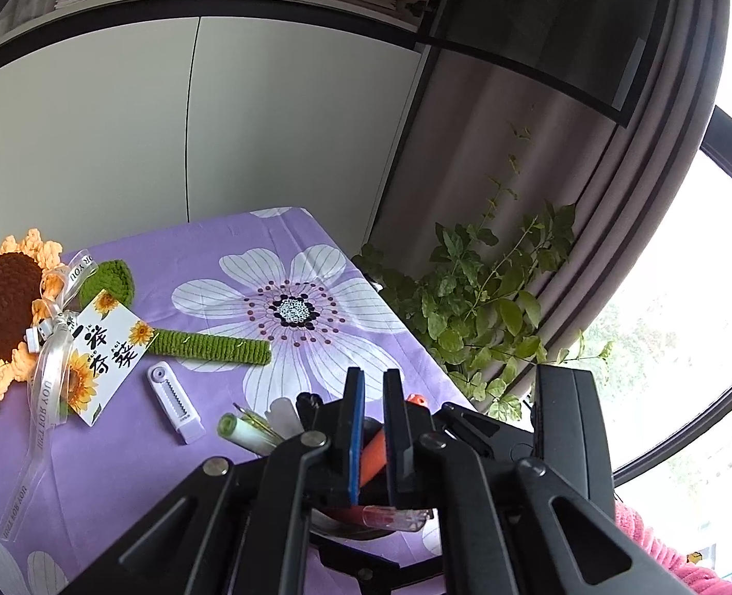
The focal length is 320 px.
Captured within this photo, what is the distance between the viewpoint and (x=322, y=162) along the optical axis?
2.336ft

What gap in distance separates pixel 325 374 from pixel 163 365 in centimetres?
15.3

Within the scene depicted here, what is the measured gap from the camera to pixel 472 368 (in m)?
0.62

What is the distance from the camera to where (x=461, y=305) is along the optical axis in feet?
1.96

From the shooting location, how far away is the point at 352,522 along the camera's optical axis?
0.12 meters

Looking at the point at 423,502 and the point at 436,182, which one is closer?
the point at 423,502

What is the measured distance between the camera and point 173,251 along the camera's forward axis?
35.5 centimetres

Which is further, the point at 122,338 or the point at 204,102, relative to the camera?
the point at 204,102

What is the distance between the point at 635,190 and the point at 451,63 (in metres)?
0.54

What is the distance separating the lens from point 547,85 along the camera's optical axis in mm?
435

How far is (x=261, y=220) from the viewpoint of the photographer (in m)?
0.45

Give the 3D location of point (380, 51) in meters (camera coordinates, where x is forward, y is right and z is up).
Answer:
(0.553, 0.027, 0.551)

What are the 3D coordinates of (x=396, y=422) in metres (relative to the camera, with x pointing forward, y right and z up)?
(0.090, 0.009, -0.038)

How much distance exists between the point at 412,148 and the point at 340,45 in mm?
383

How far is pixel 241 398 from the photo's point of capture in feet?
0.83

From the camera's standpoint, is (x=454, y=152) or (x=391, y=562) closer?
(x=391, y=562)

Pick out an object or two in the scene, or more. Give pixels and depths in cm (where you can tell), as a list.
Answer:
- purple flower-print cloth (180,456): 19.6 cm
- crocheted sunflower (5,312)
- leafy plant (480,312): 61.2 cm
- white correction tape (175,405): 21.4 cm

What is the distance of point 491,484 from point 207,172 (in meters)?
0.68
